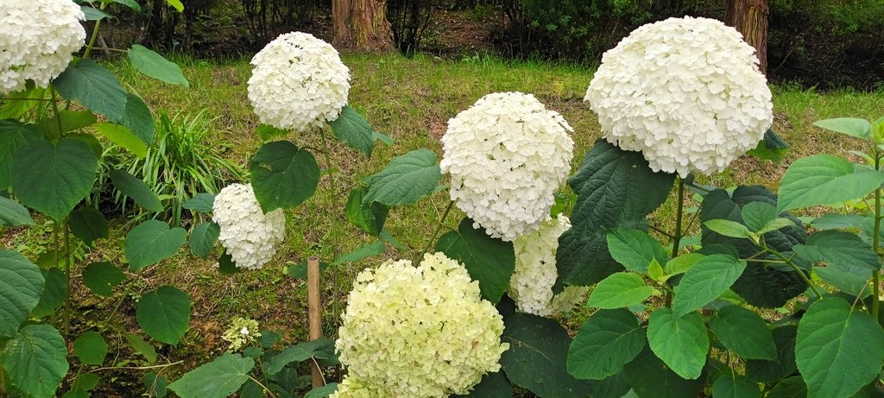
1. How far from the camera would you say the large white flower cluster seen at [683, 95] is? Measure in m. No need to be exact.
I'd estimate 1.3 m.
2. How far from the camera would you say the wooden stake seen at [314, 312] is? Measure in m. No need to be exact.
I'd estimate 1.8 m.
3. How far from the camera would you say point [460, 264] is? Measure in m. No need to be exact.
I'd estimate 1.4 m.
4. How far from the camera would you say the green leaf seen at [604, 211] is? Measure in m. No need to be exact.
I'd estimate 1.3 m.
5. How far from the camera would you say point [646, 171] is? Measure in m. No need to be exact.
I'd estimate 1.3 m.
6. How far from the camera would you say point [701, 113] is? Measure in m. No need to be exact.
I'd estimate 1.3 m.
7. How far does the camera sit from point [512, 123]? Measure in m. No need to be exact.
That's 1.4 m.
